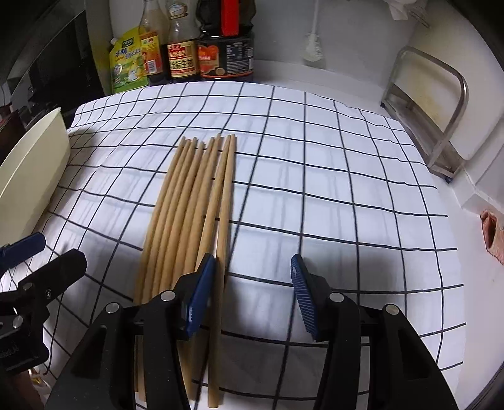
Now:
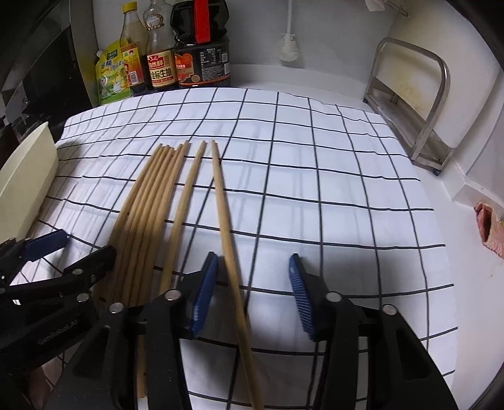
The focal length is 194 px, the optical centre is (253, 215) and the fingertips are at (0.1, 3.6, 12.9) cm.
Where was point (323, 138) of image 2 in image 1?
[351, 142]
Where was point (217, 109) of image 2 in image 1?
[245, 104]
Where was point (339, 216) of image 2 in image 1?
[371, 218]
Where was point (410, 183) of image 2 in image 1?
[428, 190]
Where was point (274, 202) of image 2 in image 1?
[312, 202]
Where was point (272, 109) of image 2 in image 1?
[301, 109]
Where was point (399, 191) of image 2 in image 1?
[419, 197]
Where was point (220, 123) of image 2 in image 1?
[250, 119]
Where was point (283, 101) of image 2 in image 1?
[310, 101]
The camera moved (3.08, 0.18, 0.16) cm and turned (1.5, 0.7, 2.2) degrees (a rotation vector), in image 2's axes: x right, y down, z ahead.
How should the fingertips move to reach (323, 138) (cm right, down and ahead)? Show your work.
Same point in image 1: (351, 142)
Lens distortion: too large to triangulate
Depth ≈ 20.5 cm
Right of the camera ≈ 8.3 cm
Down from the camera ≈ -9.0 cm
Offset = (right, down, depth) - fingertips = (8.3, -9.0, 20.5) - (0.1, 3.6, 12.9) = (8.2, -12.6, 7.6) cm
If I closed now, would that point be between the fingertips? no
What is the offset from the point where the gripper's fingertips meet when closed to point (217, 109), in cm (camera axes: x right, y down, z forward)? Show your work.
Same point in image 1: (245, 104)
Lens distortion: too large to triangulate
Depth ≈ 23.8 cm
Right of the camera ≈ -5.0 cm
Down from the camera ≈ -14.7 cm
Offset = (right, down, depth) - fingertips = (-5.0, -14.7, 23.8) - (0.1, 3.6, 12.9) = (-5.1, -18.3, 10.9) cm
If I closed now, would that point be between the fingertips? no
